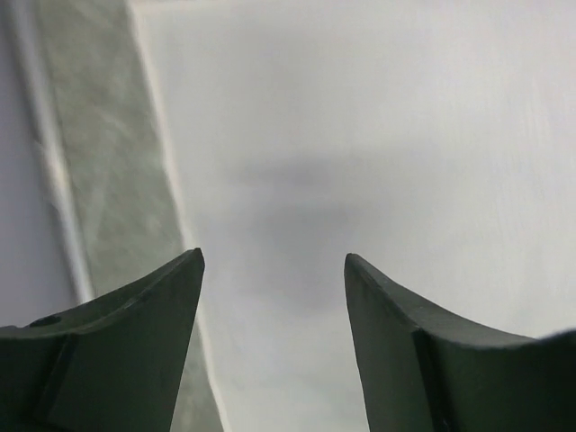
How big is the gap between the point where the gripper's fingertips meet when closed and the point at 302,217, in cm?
18.1

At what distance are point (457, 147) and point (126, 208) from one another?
31.1cm

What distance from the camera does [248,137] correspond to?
1.033ft

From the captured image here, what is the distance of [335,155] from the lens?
0.322m

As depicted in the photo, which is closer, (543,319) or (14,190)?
(14,190)

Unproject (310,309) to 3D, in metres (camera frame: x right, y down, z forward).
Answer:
(0.023, 0.088, 0.341)

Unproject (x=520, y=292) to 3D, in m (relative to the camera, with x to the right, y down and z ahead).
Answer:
(0.238, 0.075, 0.354)

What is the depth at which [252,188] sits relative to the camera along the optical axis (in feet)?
1.054

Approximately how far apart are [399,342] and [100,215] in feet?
1.010

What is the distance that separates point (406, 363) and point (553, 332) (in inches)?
15.59

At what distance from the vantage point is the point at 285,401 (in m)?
0.352

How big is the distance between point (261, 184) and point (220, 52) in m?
0.120

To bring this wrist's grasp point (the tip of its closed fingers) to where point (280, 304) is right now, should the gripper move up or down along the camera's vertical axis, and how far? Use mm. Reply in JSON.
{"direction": "down", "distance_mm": 65}

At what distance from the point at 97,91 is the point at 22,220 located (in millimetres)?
125

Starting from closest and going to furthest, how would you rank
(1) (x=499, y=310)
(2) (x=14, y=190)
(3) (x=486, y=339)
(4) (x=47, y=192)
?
1. (3) (x=486, y=339)
2. (2) (x=14, y=190)
3. (4) (x=47, y=192)
4. (1) (x=499, y=310)

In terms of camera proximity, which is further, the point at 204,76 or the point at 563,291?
the point at 563,291

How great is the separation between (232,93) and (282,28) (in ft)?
0.231

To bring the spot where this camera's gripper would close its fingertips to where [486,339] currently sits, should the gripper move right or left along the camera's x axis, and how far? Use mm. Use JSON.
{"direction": "right", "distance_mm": 42}

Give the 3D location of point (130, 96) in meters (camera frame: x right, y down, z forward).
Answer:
(-0.135, -0.106, 0.304)

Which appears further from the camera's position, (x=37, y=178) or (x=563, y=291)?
(x=563, y=291)

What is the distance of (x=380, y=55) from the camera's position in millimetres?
313

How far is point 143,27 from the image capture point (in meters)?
0.297

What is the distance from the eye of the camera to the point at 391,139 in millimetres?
324

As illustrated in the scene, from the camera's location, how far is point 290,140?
1.042 feet

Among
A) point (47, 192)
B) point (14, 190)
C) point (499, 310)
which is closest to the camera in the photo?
point (14, 190)

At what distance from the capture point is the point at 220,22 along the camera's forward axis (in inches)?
11.83

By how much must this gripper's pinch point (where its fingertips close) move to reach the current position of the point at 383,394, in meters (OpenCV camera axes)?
(0.031, 0.027, -0.060)
